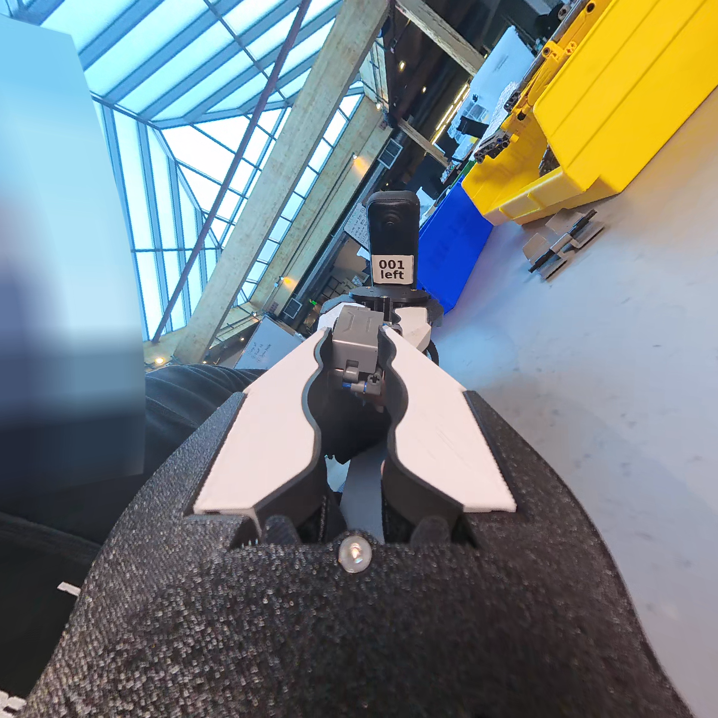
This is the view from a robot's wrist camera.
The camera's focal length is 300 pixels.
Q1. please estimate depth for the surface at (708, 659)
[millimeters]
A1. 76 mm

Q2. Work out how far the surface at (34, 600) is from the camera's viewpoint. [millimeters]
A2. 169 mm

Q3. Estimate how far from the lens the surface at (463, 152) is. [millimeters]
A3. 4316 mm

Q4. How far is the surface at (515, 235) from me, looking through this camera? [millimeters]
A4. 419 mm

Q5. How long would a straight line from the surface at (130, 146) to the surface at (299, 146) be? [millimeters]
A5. 2629 mm

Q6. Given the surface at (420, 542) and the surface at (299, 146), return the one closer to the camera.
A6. The surface at (420, 542)

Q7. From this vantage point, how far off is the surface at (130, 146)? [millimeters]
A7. 4655 mm

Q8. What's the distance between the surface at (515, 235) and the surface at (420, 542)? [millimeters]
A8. 465 mm

